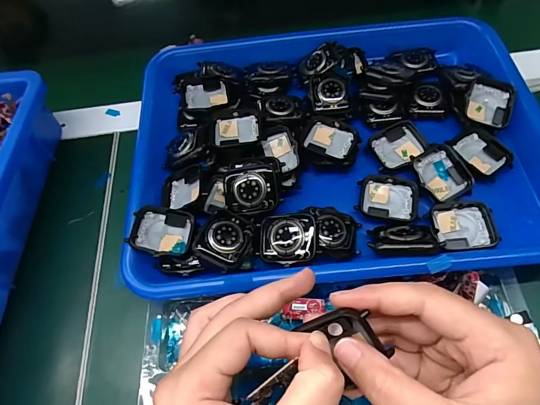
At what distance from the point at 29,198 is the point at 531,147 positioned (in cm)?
41.1

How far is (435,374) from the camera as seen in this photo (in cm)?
19.3

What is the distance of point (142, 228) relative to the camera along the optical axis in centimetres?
27.0

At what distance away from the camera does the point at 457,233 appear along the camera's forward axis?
27.3 centimetres

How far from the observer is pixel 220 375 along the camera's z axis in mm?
157

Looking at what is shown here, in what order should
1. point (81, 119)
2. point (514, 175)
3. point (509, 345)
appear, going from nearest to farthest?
point (509, 345) < point (514, 175) < point (81, 119)

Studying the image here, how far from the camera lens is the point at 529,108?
299mm

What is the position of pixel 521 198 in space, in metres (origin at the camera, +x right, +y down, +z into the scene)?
(0.194, -0.003, 0.286)

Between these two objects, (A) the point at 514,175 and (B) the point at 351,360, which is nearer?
(B) the point at 351,360

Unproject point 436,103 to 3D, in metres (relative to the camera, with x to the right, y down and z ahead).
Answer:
(0.145, -0.086, 0.323)

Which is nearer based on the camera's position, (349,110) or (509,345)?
(509,345)

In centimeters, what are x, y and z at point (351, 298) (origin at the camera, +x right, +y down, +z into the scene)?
(3.8, 4.5, 17.5)

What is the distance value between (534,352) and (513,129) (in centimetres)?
21.4

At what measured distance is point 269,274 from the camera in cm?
24.8

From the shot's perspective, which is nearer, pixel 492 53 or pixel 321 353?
pixel 321 353

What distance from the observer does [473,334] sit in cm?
15.9

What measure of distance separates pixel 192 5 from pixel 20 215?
98.7 cm

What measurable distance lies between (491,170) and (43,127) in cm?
38.0

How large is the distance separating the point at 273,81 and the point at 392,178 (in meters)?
0.140

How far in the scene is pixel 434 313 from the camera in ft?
0.540

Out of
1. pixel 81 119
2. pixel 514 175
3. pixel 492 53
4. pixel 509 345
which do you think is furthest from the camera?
pixel 81 119

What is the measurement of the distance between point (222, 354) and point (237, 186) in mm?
137

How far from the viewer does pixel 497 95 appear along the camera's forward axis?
0.312 metres
